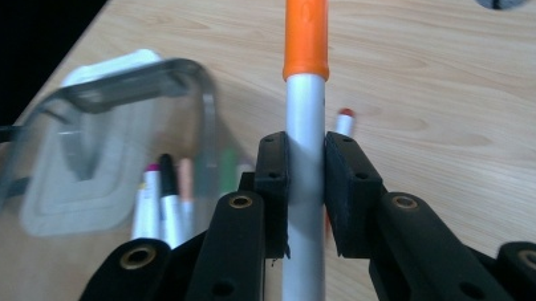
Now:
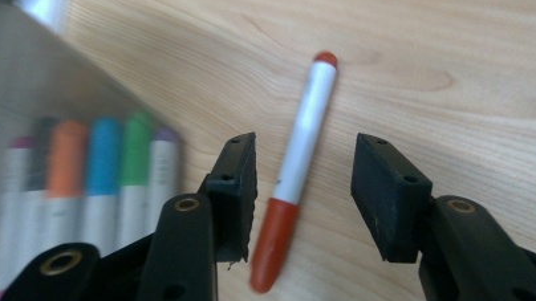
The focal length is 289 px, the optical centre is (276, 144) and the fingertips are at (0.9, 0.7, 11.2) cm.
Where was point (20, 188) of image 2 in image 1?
[155, 196]
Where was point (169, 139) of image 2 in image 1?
[248, 164]
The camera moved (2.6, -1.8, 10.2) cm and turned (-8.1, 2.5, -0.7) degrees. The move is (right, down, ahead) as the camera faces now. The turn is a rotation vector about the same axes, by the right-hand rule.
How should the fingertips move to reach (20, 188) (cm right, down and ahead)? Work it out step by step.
In image 1: (155, 196)
Lens distortion: small
Corrected for the turn = (155, 196) rotated by (8.1, -2.5, 0.7) degrees = (141, 154)
Disparity in x = 141 - 20 = 121 px
Pixels from centre = 141 - 276 = -135 px
Depth = (focal length * move right - pixels from centre * move ahead) / disparity = (289 * 2.6 - (-135) * 10.2) / 121 = (751.4 - (-1377)) / 121 = 2128.4 / 121 = 17.6 cm
Right of the camera ~ -15.7 cm
Down from the camera ~ 2.8 cm
From the fingertips = (right, down, depth) - fingertips = (-15.7, 2.8, 17.6) - (0.9, 0.7, 11.2) = (-16.6, 2.1, 6.4) cm
Would the fingertips close on that exact spot? no
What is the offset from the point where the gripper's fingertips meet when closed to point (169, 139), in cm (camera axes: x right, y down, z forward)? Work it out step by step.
In image 1: (248, 164)
Lens distortion: small
Corrected for the turn = (248, 164) rotated by (8.1, -2.5, 0.7) degrees = (235, 123)
Disparity in x = 235 - 169 = 66 px
Pixels from centre = 235 - 276 = -41 px
Depth = (focal length * move right - pixels from centre * move ahead) / disparity = (289 * 2.6 - (-41) * 10.2) / 66 = (751.4 - (-418.2)) / 66 = 1169.6 / 66 = 17.7 cm
Right of the camera = (x - centre x) * depth / focal length = (169 - 276) * 17.7 / 289 = -6.6 cm
Down from the camera = (y - centre y) * depth / focal length = (139 - 144) * 17.7 / 289 = -0.3 cm
From the fingertips = (right, down, depth) - fingertips = (-6.6, -0.3, 17.7) - (0.9, 0.7, 11.2) = (-7.5, -1.0, 6.5) cm
Would the fingertips close on that exact spot? no
